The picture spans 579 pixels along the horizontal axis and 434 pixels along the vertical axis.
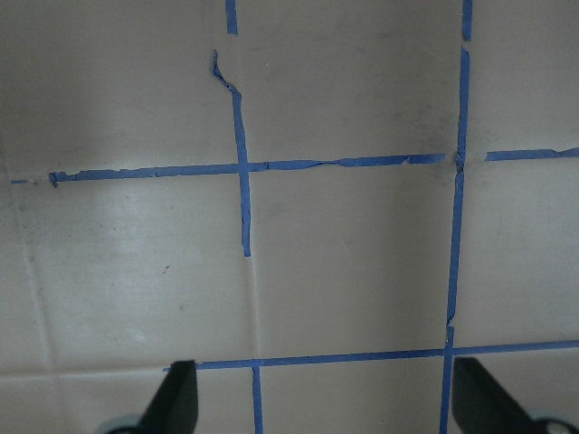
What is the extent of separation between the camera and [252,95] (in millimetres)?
437

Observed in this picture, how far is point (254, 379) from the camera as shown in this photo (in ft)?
1.706

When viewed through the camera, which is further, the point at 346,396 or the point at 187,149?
the point at 346,396

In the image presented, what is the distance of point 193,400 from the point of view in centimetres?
14.0

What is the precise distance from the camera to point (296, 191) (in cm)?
46.4

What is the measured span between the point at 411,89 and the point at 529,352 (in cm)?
35.8

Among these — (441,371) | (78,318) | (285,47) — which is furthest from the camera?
(441,371)

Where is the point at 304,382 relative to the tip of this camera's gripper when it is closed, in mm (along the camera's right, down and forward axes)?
(4, 149, 363)

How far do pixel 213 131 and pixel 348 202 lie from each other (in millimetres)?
166

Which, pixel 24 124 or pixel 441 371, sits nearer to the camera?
pixel 24 124

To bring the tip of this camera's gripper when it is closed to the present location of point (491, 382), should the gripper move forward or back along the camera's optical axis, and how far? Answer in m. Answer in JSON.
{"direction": "back", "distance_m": 0.035}

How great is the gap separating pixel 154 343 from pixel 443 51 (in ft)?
1.507

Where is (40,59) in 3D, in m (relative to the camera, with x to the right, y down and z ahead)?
(-0.254, -0.160, 0.423)

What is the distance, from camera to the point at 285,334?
50.6cm

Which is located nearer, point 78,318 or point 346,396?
point 78,318

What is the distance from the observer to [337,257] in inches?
19.05

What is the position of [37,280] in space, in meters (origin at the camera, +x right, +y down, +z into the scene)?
(-0.290, 0.073, 0.480)

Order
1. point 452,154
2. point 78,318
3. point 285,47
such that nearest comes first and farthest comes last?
point 285,47 → point 452,154 → point 78,318

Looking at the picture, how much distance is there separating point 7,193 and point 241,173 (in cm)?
25.5

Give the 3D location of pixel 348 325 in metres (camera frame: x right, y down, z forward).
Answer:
(0.069, 0.131, 0.506)

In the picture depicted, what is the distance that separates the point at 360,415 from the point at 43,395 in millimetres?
396

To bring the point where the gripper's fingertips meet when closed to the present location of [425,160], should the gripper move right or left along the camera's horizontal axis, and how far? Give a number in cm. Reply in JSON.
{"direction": "right", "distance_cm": 13.5}

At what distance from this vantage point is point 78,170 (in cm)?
45.1

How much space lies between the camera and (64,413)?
0.524 metres

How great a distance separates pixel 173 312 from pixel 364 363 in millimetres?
239

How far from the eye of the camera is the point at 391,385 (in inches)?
20.78

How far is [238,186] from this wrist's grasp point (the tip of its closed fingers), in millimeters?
321
